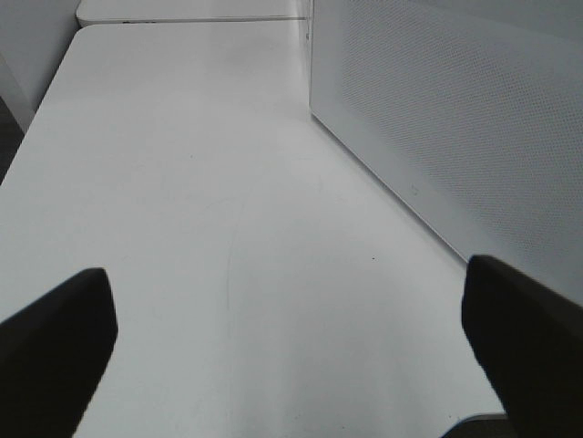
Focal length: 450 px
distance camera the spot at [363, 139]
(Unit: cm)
around 46.4 centimetres
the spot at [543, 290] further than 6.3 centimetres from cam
yes
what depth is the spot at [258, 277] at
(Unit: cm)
around 40.1 centimetres
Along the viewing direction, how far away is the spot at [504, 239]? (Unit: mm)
around 347 millimetres
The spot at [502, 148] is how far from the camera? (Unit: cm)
around 31.2 centimetres
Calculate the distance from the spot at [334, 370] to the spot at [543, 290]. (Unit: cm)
around 27.4 centimetres
